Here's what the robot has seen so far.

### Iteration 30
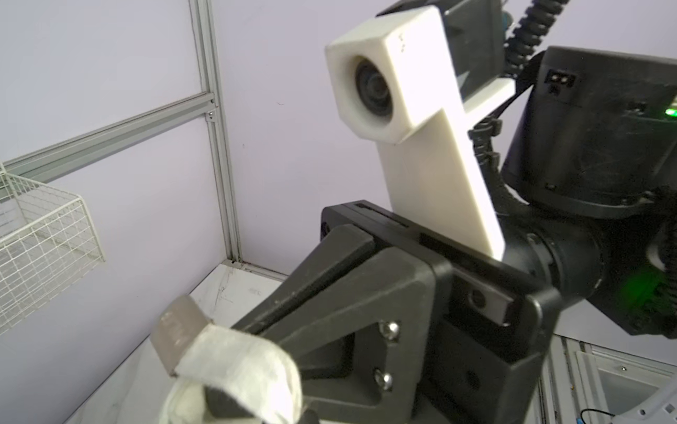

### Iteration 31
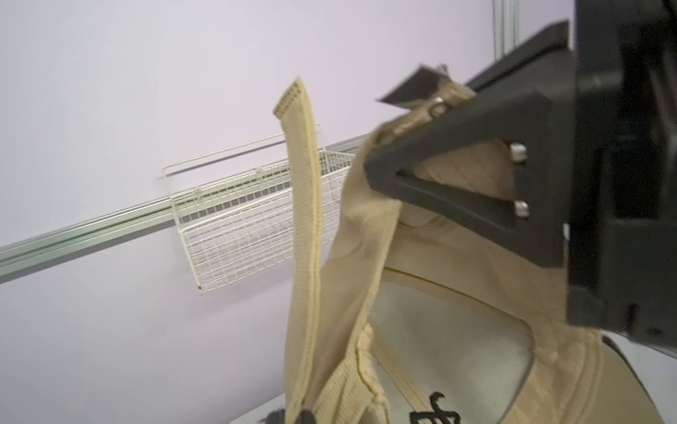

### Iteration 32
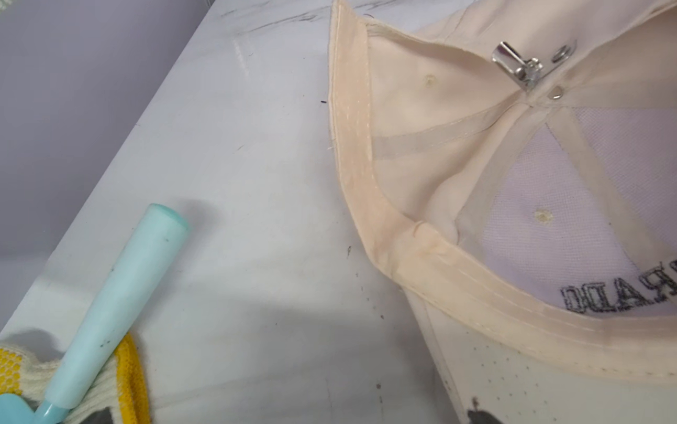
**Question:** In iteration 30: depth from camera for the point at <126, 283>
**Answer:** 62.5 centimeters.

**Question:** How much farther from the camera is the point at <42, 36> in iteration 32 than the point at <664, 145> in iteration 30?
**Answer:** 9.0 centimeters.

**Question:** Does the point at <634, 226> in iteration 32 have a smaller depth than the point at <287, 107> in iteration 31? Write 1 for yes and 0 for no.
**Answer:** 0

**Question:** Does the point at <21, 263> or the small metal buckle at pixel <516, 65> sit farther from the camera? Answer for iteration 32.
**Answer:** The point at <21, 263>.

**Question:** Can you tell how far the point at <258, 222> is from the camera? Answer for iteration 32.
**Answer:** 21.4 centimeters.

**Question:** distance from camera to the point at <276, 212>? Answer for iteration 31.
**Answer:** 59.2 centimeters.

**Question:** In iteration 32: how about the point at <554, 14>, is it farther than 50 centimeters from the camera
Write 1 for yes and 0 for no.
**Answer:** 0

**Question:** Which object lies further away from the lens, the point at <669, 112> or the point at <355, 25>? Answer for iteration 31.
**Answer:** The point at <355, 25>.

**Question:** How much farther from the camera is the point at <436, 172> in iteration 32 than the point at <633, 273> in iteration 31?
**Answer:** 12.3 centimeters.

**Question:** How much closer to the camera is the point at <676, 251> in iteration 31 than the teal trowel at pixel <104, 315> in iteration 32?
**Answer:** 6.6 centimeters.

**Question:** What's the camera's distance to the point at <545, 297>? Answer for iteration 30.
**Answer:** 11.5 centimeters.

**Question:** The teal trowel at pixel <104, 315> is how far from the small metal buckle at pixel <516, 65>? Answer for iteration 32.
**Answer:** 21.9 centimeters.

